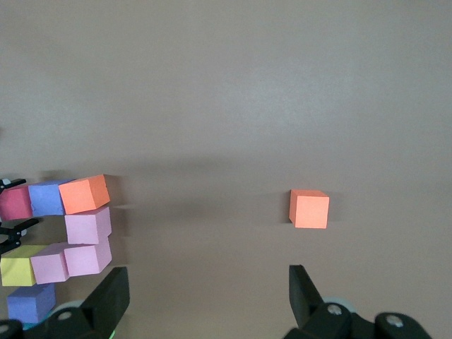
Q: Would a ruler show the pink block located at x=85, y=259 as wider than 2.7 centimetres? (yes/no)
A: Yes
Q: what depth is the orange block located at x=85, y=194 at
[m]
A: 0.516 metres
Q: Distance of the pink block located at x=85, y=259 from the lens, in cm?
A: 53.7 centimetres
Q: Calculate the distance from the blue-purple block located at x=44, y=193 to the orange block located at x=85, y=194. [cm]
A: 8.1 centimetres
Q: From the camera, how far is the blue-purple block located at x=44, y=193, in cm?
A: 51.9 centimetres
